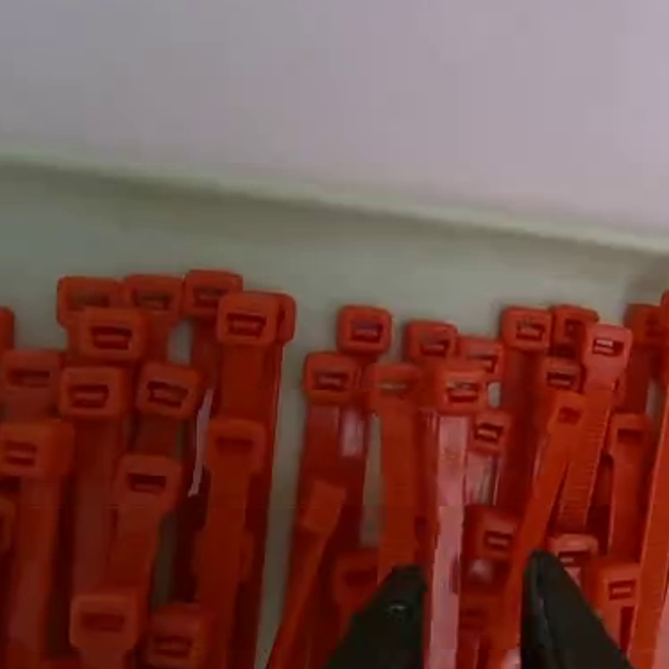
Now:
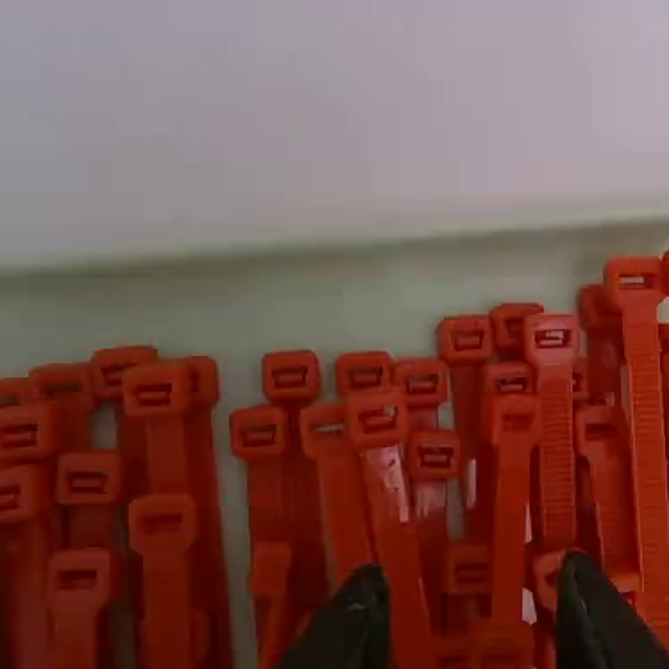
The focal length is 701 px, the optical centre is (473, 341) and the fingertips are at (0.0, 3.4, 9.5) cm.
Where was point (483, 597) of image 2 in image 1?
[504, 563]
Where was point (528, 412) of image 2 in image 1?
[578, 409]
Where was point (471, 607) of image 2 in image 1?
[493, 570]
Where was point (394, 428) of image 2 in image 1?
[472, 403]
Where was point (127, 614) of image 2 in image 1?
[173, 520]
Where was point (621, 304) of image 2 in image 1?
out of view
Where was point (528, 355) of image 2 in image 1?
[582, 356]
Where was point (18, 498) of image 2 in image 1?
[106, 398]
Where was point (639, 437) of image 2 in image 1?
[665, 449]
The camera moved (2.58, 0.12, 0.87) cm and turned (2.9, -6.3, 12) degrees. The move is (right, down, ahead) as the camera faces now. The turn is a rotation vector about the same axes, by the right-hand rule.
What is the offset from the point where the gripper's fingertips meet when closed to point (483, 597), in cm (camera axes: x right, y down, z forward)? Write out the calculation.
Match in image 1: (504, 563)
Lens distortion: small
Corrected for the turn = (504, 563) rotated by (-2.9, 6.3, -12) degrees = (634, 586)
Shift in x = 634 − 483 = 151 px
Pixels from centre = 634 − 473 = 161 px
Depth = (focal length × move right − pixels from centre × move ahead) ÷ shift = (701 × 2.58 − 161 × 0.87) ÷ 151 = (1808.58 − 140.07) ÷ 151 = 1668.51 ÷ 151 = 11.0 cm
Right of the camera = (x − centre x) × depth ÷ focal length = (483 − 473) × 11.0 ÷ 701 = 0.2 cm
Down from the camera = (y − centre y) × depth ÷ focal length = (597 − 341) × 11.0 ÷ 701 = 4.0 cm
From the fingertips = (right, down, depth) − fingertips = (0.2, 4.0, 11.0) − (0.0, 3.4, 9.5) = (0.2, 0.6, 1.5) cm
Between the fingers? maybe
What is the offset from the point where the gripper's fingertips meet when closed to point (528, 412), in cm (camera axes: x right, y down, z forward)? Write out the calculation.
Match in image 1: (578, 409)
Lens distortion: small
Corrected for the turn = (578, 409) rotated by (-2.9, 6.3, -12) degrees = (675, 415)
Shift in x = 675 − 528 = 147 px
Pixels from centre = 675 − 473 = 202 px
Depth = (focal length × move right − pixels from centre × move ahead) ÷ shift = (701 × 2.58 − 202 × 0.87) ÷ 147 = (1808.58 − 175.74) ÷ 147 = 1632.84 ÷ 147 = 11.1 cm
Right of the camera = (x − centre x) × depth ÷ focal length = (528 − 473) × 11.1 ÷ 701 = 0.9 cm
Down from the camera = (y − centre y) × depth ÷ focal length = (412 − 341) × 11.1 ÷ 701 = 1.1 cm
From the fingertips = (right, down, depth) − fingertips = (0.9, 1.1, 11.1) − (0.0, 3.4, 9.5) = (0.9, -2.3, 1.6) cm
Between the fingers? no
